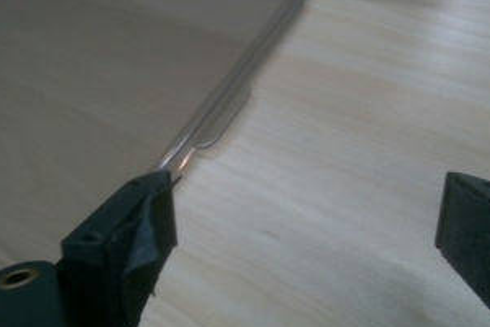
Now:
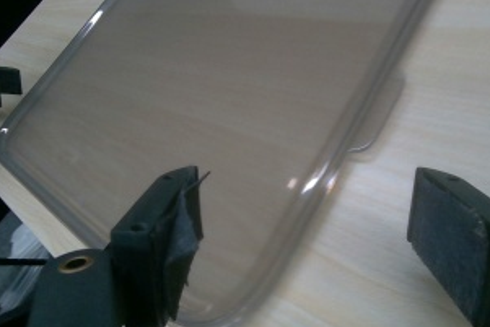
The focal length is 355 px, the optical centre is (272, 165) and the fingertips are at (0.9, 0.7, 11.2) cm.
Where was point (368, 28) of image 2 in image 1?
[230, 44]
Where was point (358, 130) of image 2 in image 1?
[208, 130]
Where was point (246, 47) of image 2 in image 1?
[119, 42]
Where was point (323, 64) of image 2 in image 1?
[185, 69]
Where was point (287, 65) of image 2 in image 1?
[153, 65]
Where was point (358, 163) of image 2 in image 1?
[201, 158]
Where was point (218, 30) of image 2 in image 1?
[96, 21]
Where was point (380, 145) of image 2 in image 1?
[222, 145]
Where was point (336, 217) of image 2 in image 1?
[178, 203]
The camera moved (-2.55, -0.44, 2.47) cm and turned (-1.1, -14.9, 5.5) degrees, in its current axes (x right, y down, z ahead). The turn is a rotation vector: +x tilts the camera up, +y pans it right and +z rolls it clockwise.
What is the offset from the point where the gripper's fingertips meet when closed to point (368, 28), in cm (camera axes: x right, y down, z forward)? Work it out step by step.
Match in image 1: (230, 44)
Lens distortion: small
Corrected for the turn = (230, 44) rotated by (1.1, 14.9, -5.5) degrees = (311, 37)
Disparity in x = 311 − 368 = -57 px
Pixels from centre = 311 − 272 = 39 px
Depth = (focal length × move right − pixels from centre × move ahead) / disparity = (355 × (-2.55) − 39 × 2.47) / (-57) = (-905.25 − 96.33) / (-57) = -1001.58 / (-57) = 17.6 cm
Right of the camera = (x − centre x) × depth / focal length = (368 − 272) × 17.6 / 355 = 4.8 cm
Down from the camera = (y − centre y) × depth / focal length = (28 − 165) × 17.6 / 355 = -6.8 cm
Offset = (right, down, depth) − fingertips = (4.8, -6.8, 17.6) − (0.9, 0.7, 11.2) = (3.9, -7.5, 6.4) cm
If I closed now, would that point be between the fingertips? no
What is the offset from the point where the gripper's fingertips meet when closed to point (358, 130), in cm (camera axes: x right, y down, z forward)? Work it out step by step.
Match in image 1: (208, 130)
Lens distortion: small
Corrected for the turn = (208, 130) rotated by (1.1, 14.9, -5.5) degrees = (298, 125)
Disparity in x = 298 − 358 = -60 px
Pixels from centre = 298 − 272 = 26 px
Depth = (focal length × move right − pixels from centre × move ahead) / disparity = (355 × (-2.55) − 26 × 2.47) / (-60) = (-905.25 − 64.22) / (-60) = -969.47 / (-60) = 16.2 cm
Right of the camera = (x − centre x) × depth / focal length = (358 − 272) × 16.2 / 355 = 3.9 cm
Down from the camera = (y − centre y) × depth / focal length = (130 − 165) × 16.2 / 355 = -1.6 cm
Offset = (right, down, depth) − fingertips = (3.9, -1.6, 16.2) − (0.9, 0.7, 11.2) = (3.0, -2.3, 5.0) cm
If I closed now, would that point be between the fingertips? no
